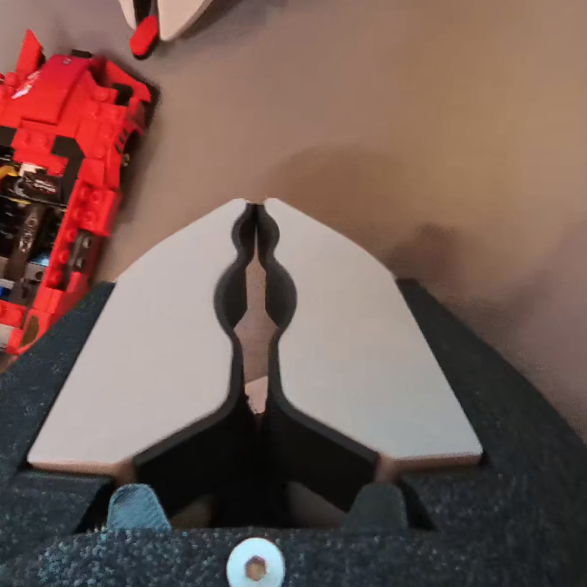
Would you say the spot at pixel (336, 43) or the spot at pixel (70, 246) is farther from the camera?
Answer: The spot at pixel (336, 43).
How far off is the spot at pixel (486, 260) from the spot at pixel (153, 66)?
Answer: 160 mm.
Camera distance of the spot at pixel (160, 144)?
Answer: 193 mm.
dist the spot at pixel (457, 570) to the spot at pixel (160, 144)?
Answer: 182 mm.
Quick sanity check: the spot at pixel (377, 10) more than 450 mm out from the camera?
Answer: No.
